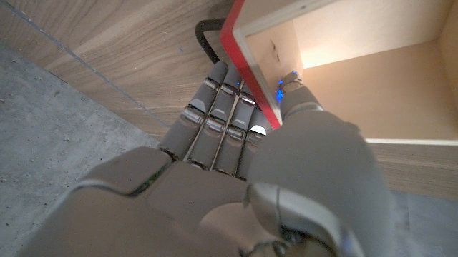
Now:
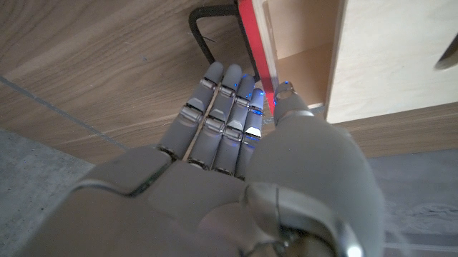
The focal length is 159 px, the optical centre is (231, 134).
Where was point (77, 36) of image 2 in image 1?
[122, 22]
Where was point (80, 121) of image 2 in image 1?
[128, 95]
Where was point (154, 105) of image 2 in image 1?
[189, 94]
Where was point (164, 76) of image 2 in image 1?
[199, 68]
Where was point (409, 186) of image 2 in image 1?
out of view
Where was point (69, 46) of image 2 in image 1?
[116, 31]
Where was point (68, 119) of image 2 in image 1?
[119, 92]
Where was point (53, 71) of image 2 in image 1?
[106, 51]
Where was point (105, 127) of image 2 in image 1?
[148, 104]
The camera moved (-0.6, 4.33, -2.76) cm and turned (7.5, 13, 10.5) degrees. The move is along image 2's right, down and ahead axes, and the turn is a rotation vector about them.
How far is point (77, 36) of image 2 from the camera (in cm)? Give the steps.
Same point in image 1: (122, 22)
Lens distortion: small, but non-square pixels can throw off triangulation
Depth ≈ 21.7 cm
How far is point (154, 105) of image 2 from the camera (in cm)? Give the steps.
Same point in image 1: (189, 94)
Lens distortion: small
With the camera's turn undone = (189, 94) rotated by (-7.5, -13, -10.5) degrees = (143, 125)
Shift in y = 125 - 105 = 20 px
Pixels from centre = 125 - 134 = -9 px
Depth = (focal length · move down - pixels from centre · move ahead) / shift = (159 · 4.33 - (-9) · (-2.76)) / 20 = (688.47 - 24.84) / 20 = 663.63 / 20 = 33.2 cm
